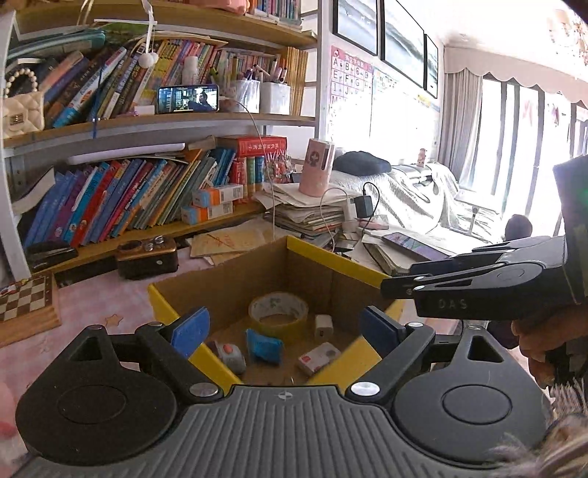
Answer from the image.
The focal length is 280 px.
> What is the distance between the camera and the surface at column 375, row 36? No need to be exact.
139 cm
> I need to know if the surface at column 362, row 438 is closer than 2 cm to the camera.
No
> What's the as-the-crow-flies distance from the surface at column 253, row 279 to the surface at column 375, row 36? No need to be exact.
189 cm
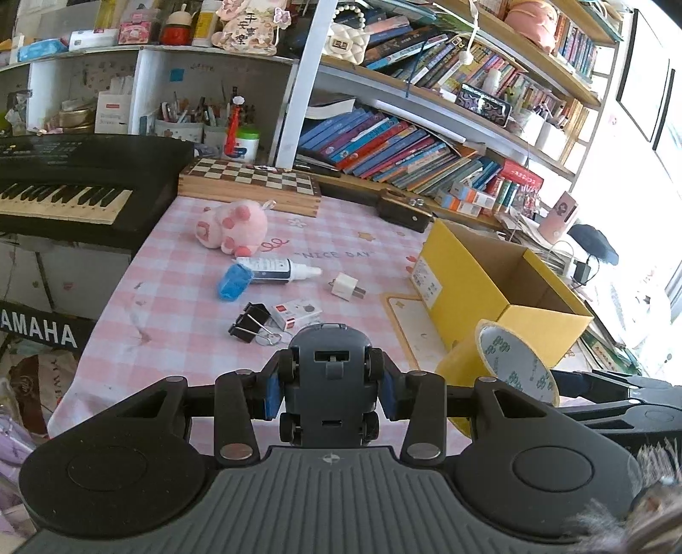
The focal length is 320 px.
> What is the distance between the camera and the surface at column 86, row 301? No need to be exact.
91 cm
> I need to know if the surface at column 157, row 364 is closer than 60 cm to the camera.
Yes
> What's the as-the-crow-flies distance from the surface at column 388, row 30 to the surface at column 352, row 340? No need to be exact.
79 cm
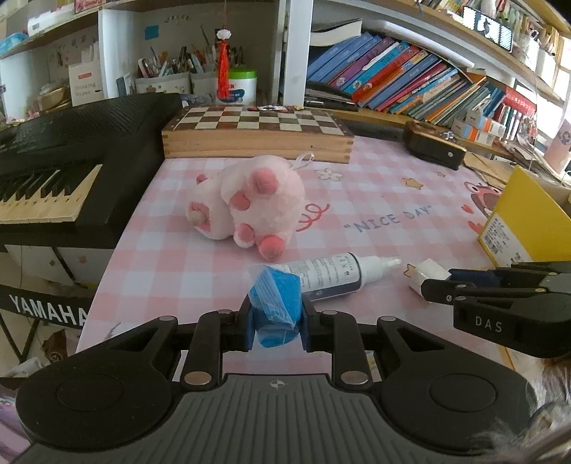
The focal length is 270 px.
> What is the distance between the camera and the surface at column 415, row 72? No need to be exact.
49 cm
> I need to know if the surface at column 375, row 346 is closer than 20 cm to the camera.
Yes
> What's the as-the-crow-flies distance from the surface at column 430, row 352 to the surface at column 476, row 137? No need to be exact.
75 cm
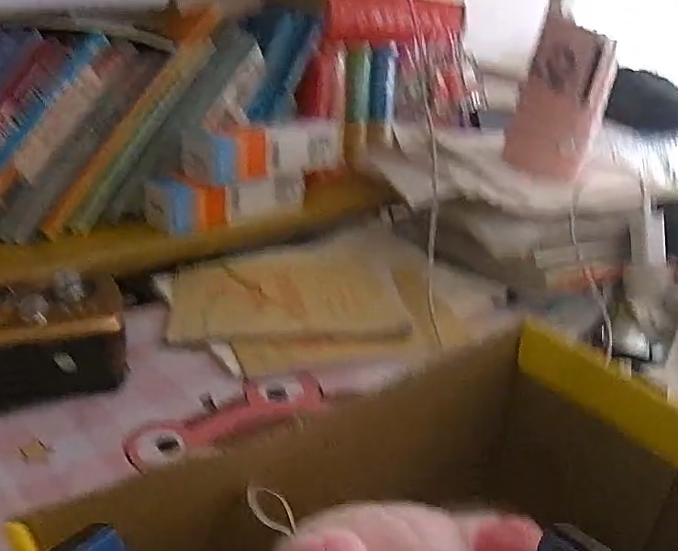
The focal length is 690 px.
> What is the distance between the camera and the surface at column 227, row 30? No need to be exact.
61 cm
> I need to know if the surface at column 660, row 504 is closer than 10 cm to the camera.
No
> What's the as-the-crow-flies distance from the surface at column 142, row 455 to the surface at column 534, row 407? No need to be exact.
22 cm
